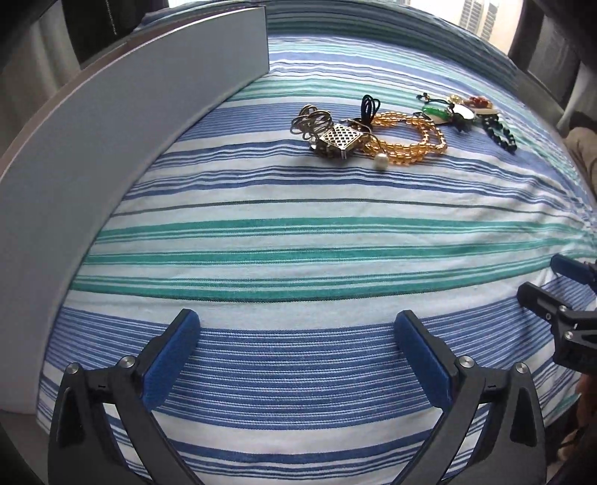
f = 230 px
The vector from the surface at (167, 90) to the surface at (361, 299) has a length of 20.3 centimeters.
Of the surface at (381, 403) and the surface at (123, 127), the one nearer the lens is the surface at (381, 403).
The distance between the camera and the surface at (167, 90) comes out to 12.9 centimeters.
The surface at (361, 299) is at a depth of 11.2 centimeters.
The distance between the camera and the surface at (410, 318) comes out to 9.2 centimeters.
The surface at (381, 74) is at a depth of 24.0 centimeters.
